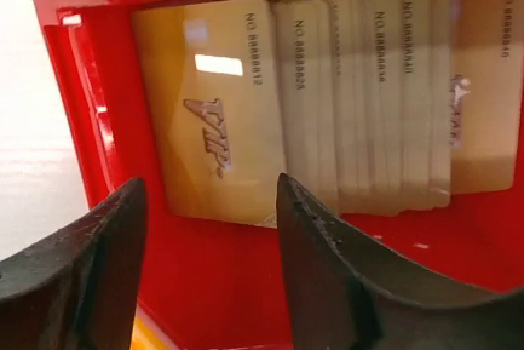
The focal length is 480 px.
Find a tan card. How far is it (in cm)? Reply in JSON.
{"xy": [488, 61], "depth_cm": 17.1}
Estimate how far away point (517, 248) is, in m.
0.163
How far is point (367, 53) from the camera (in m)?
0.166
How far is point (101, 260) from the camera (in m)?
0.091
